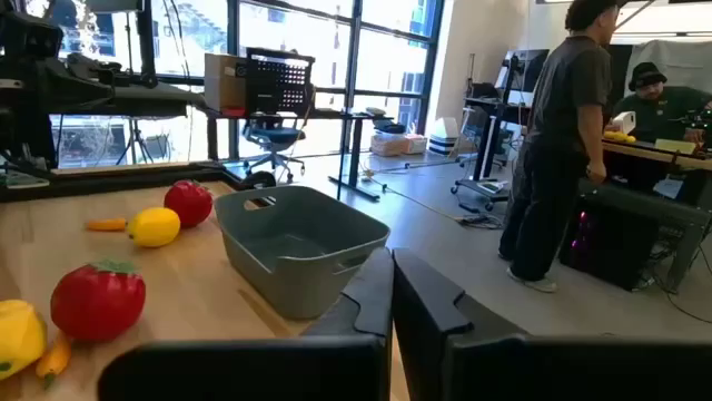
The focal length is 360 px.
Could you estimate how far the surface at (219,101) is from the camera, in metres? 2.3 meters.
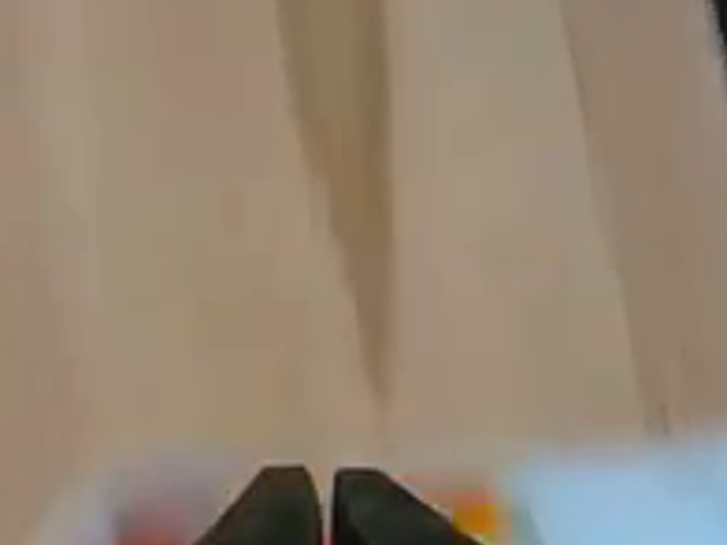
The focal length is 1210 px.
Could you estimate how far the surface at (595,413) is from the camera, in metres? 0.3 meters.
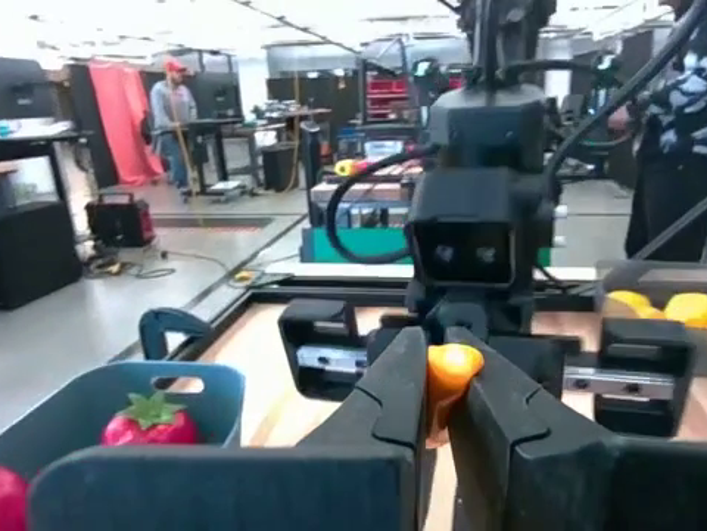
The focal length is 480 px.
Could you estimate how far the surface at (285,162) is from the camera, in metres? 5.8 meters.
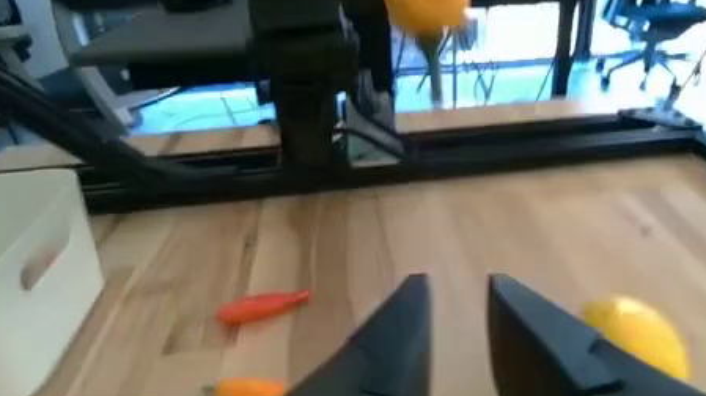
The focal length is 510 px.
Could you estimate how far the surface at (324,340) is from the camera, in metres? 0.3 meters.
